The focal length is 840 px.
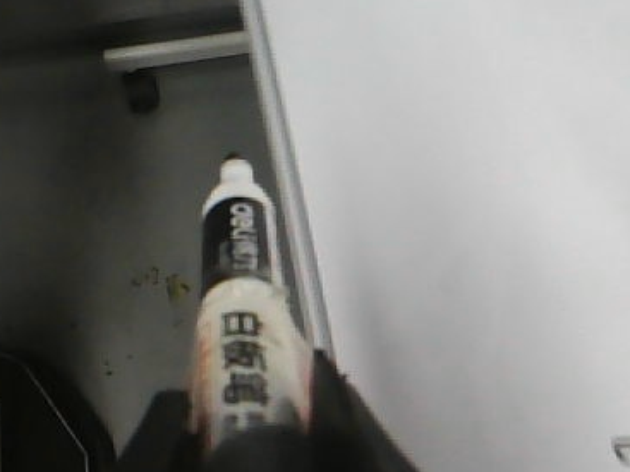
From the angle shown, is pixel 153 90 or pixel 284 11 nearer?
pixel 284 11

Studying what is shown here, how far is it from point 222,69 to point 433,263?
91.3 cm

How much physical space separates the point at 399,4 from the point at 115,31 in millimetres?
855

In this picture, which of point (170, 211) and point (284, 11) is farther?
point (170, 211)

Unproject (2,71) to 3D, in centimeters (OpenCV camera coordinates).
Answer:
(-45.7, -24.1, 120.4)

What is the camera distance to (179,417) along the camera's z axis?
0.342 feet

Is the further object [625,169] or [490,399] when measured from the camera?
[490,399]

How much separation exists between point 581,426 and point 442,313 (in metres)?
0.07

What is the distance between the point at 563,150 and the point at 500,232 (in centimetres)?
4.0

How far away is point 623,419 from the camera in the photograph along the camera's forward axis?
0.29 meters

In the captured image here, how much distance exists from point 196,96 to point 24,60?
25.5 cm

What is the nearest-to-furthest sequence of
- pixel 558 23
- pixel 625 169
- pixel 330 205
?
pixel 625 169 < pixel 558 23 < pixel 330 205

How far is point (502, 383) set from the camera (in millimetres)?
326

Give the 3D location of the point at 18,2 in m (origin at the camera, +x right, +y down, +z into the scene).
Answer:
(-0.385, -0.303, 1.069)

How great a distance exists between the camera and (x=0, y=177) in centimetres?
115.3

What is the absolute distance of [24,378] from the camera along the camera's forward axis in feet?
3.02

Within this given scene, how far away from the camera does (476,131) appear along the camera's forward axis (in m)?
0.34

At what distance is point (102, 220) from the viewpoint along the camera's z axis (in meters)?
1.14

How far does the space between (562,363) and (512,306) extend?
0.03 meters

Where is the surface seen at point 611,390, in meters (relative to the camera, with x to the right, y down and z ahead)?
(0.097, 0.051, 0.290)

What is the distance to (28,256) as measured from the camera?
1.12m

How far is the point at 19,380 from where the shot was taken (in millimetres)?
917

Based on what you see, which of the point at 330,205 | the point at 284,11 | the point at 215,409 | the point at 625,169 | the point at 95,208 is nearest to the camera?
the point at 215,409
